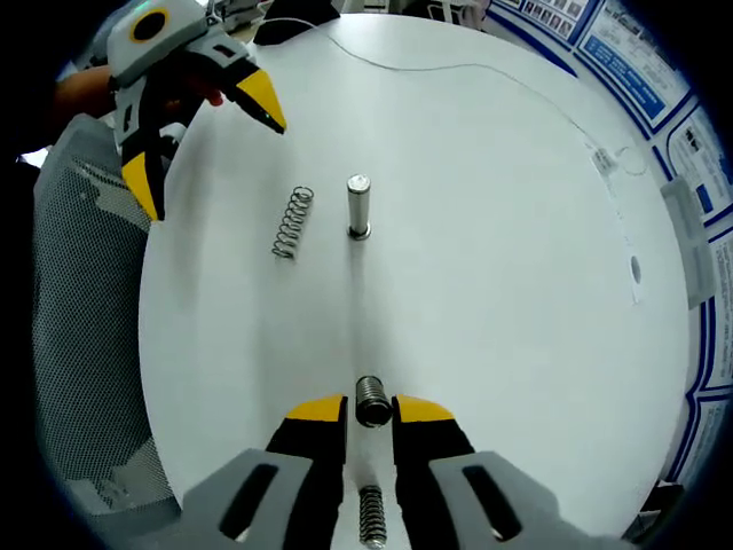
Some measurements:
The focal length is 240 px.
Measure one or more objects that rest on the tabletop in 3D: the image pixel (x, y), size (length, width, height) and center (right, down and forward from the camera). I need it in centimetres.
1. silver metal pin: [359, 187]; [1.2, 1.2, 5.9]; [-0.5, -3.6, 14.0] cm

